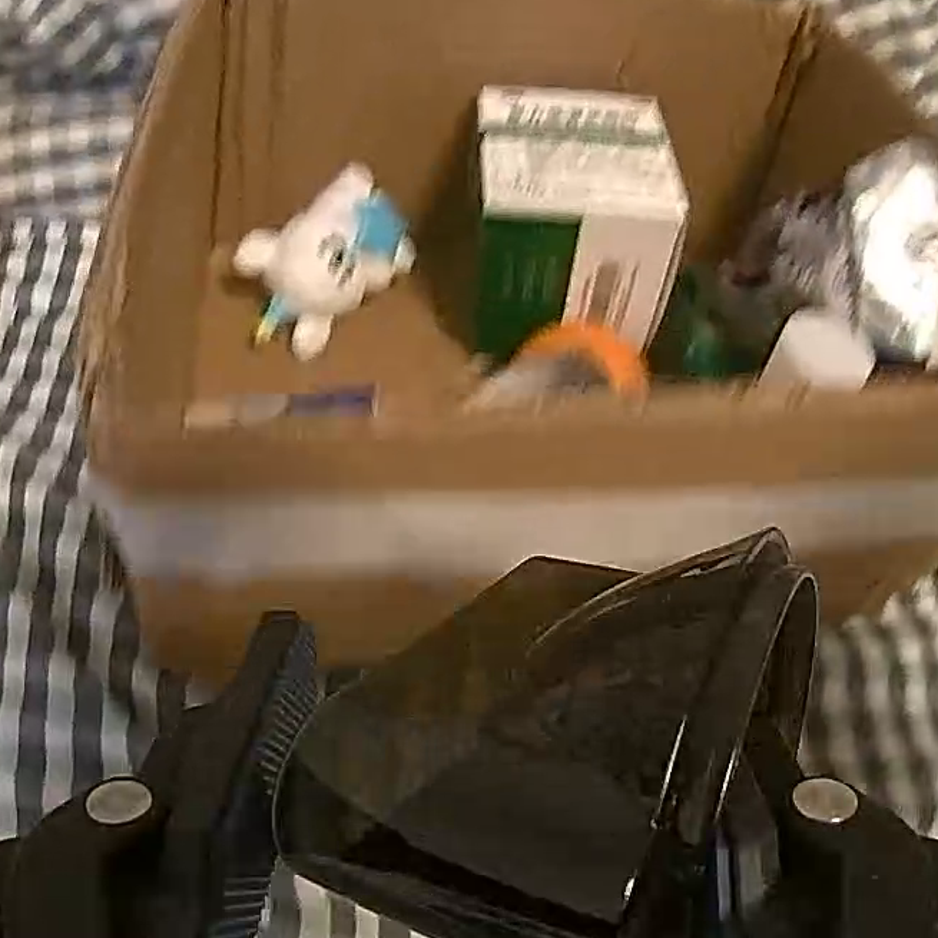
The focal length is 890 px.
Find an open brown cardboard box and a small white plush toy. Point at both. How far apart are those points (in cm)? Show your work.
Open brown cardboard box: at (573, 450), depth: about 18.0 cm
Small white plush toy: at (330, 271), depth: about 34.7 cm
Offset in the image plane: about 9.9 cm
Depth offset = 34.7 - 18.0 = 16.7 cm
Total distance = sqrt(offset in the image plane^2 + depth offset^2) = sqrt(9.9^2 + 16.7^2) = 19.4 cm
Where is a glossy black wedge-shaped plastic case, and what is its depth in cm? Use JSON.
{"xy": [544, 765], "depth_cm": 8.1}
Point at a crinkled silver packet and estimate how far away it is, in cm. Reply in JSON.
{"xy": [902, 249], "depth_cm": 26.2}
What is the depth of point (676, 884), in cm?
7.2
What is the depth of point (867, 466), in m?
0.206
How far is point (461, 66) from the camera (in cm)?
34.5
